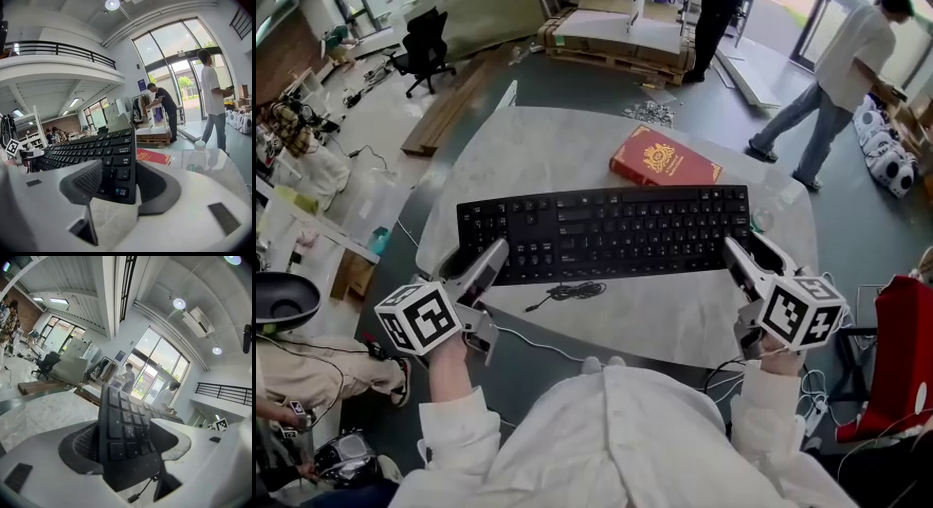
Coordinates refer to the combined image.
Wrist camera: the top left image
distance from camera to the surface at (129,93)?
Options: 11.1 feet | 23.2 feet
11.1 feet
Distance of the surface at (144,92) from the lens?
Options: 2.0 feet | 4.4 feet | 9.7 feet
9.7 feet
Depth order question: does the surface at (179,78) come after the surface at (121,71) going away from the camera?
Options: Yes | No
No
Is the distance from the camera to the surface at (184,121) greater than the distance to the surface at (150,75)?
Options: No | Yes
No
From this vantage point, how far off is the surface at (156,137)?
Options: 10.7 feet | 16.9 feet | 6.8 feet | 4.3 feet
6.8 feet
